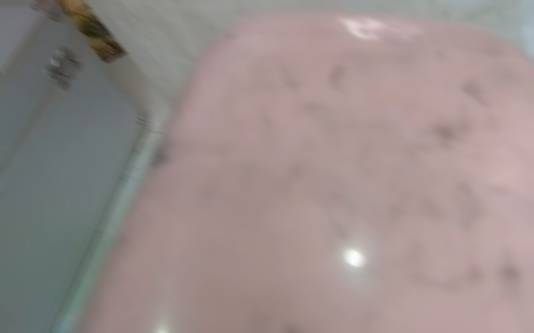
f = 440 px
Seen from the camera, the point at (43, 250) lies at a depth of 41.3 cm.
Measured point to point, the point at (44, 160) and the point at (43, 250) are 6.9 cm apart.
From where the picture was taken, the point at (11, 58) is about 37.0 cm away.
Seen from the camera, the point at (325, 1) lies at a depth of 13.0 cm.
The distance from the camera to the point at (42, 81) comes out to 39.6 cm.
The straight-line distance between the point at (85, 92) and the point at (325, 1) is 35.3 cm.
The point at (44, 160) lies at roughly 40.5 cm from the camera.
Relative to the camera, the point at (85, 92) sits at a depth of 43.6 cm.
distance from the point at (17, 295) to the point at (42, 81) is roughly 15.9 cm
